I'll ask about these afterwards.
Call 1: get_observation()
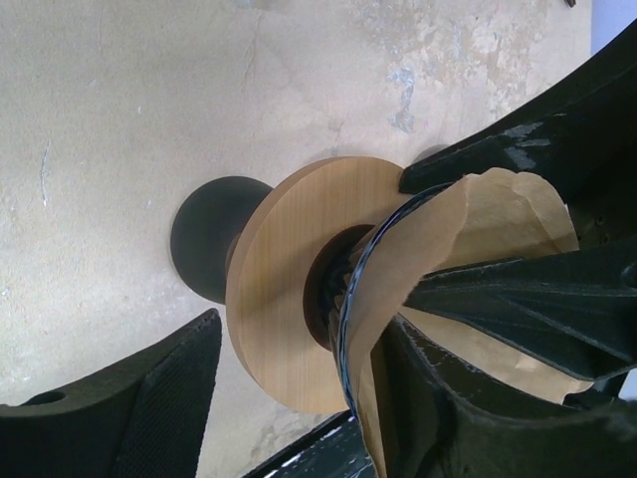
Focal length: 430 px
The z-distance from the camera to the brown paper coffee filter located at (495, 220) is 5.2 inches.
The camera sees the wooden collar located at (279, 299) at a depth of 6.8 inches.
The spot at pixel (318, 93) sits 13.1 inches from the camera.
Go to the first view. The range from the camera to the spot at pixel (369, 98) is 14.2 inches.
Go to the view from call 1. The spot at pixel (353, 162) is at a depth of 7.2 inches.
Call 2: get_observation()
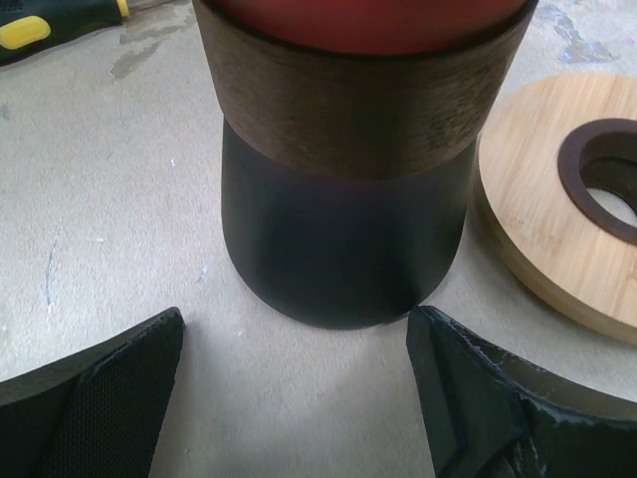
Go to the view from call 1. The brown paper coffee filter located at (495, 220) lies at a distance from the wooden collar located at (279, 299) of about 3.4 inches.
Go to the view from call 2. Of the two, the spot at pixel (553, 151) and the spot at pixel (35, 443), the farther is the spot at pixel (553, 151).
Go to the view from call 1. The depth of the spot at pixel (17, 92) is 9.0 inches.
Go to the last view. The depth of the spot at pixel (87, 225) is 6.8 inches.
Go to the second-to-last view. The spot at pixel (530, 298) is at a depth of 5.3 inches.
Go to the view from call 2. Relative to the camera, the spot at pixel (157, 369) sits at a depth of 4.7 inches.
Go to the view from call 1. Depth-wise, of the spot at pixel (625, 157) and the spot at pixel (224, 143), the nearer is the spot at pixel (625, 157).
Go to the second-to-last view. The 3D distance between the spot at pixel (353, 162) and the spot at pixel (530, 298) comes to 3.4 inches.
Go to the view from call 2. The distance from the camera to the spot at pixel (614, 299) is 5.2 inches.
